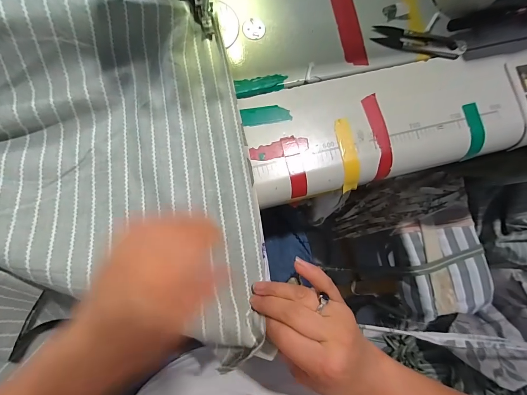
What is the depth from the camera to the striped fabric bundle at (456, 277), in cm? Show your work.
Edges: (427, 225), (427, 322)
Actual size across the view ≈ 21.7 cm
Size in the image = 322 - 225 = 97 px
Focal length ≈ 290 px
Distance from the camera = focal length · actual size / size in the image = 290 · 21.7 / 97 = 64.9 cm
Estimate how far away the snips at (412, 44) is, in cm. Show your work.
Edges: (372, 30), (466, 48)
Actual size across the view ≈ 10.5 cm
Size in the image = √((466 - 372)² + (48 - 30)²) = 96 px
Distance from the camera = focal length · actual size / size in the image = 290 · 10.5 / 96 = 31.7 cm
